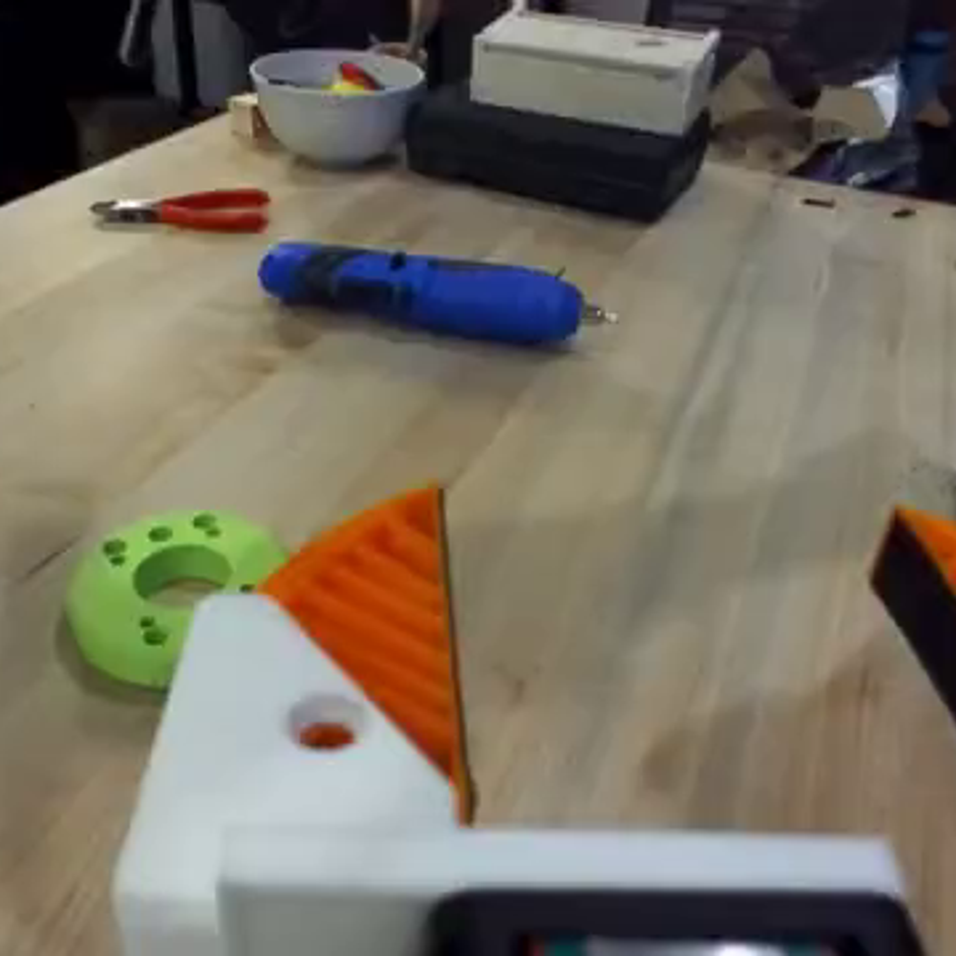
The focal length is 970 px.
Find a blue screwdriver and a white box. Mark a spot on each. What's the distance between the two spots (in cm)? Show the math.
Blue screwdriver: pixel (458, 296), depth ~ 58.7 cm
White box: pixel (593, 70), depth ~ 77.6 cm
Difference across the image ~ 24.5 cm
Depth difference = 77.6 - 58.7 = 18.9 cm
Straight-line distance = sqrt(difference across the image**2 + depth difference**2) = sqrt(24.5**2 + 18.9**2) = 30.9 cm
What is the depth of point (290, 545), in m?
0.440
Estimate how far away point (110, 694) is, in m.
0.365
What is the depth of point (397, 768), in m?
0.127
